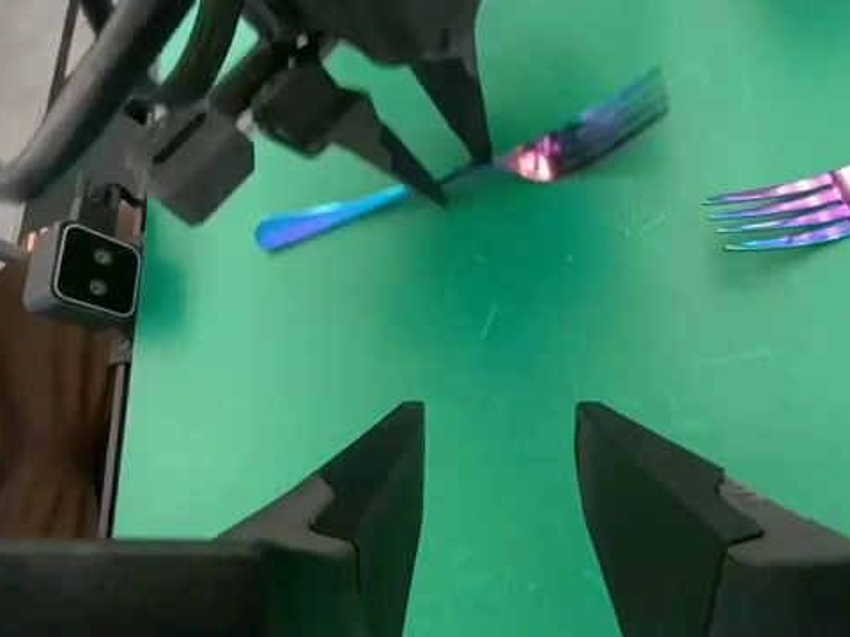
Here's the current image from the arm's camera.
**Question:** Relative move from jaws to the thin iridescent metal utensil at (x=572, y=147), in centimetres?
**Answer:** You'd move 4.1 cm right, 4.0 cm up and 15.2 cm forward.

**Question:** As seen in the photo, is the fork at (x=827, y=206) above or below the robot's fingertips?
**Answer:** The fork at (x=827, y=206) appears above the robot's fingertips in the photo.

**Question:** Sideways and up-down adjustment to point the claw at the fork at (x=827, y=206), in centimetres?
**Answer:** The move is 11.7 cm right and 2.5 cm up.

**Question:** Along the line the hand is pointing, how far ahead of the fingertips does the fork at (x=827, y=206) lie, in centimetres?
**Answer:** That'd be 9.7 cm.

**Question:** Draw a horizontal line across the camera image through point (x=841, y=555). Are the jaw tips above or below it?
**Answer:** The jaw tips appear above point (x=841, y=555) in the camera image.

